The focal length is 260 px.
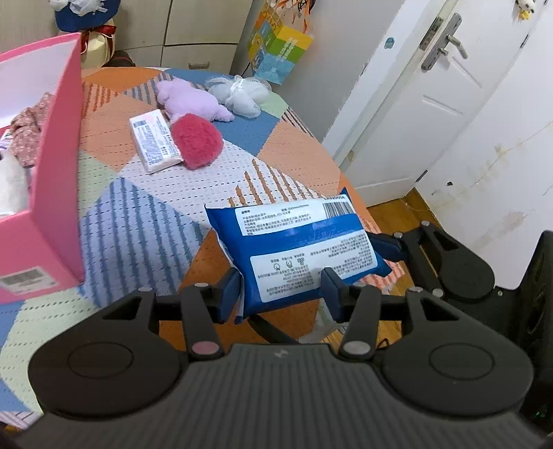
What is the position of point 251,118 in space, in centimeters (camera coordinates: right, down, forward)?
(-4.3, -14.6, 37.9)

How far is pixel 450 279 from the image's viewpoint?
0.135 metres

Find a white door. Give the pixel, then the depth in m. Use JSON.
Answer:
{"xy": [432, 103], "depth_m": 0.767}

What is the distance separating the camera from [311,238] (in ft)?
0.584

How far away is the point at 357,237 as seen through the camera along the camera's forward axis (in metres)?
0.185

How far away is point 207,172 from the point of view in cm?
28.3

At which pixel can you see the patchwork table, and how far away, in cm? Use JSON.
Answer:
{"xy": [138, 213], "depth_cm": 22.3}

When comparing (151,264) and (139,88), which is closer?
(151,264)

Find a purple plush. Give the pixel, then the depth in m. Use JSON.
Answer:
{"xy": [190, 99], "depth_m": 0.292}

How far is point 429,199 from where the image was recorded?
1.425 metres

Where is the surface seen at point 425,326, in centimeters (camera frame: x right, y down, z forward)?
(4.4, 3.4, 6.3)

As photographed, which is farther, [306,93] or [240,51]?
[240,51]

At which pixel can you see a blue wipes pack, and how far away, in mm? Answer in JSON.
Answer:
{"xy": [297, 248], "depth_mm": 173}

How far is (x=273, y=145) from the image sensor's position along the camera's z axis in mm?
355

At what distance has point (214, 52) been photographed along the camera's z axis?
94.2cm

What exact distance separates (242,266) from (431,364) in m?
0.129

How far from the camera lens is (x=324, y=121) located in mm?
731

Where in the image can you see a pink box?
[58, 172]

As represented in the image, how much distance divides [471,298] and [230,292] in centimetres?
14.2

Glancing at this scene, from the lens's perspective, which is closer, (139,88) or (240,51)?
(139,88)

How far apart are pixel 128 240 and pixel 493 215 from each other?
159.6 centimetres

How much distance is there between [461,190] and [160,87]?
153.4 centimetres

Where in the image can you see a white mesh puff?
(242, 94)
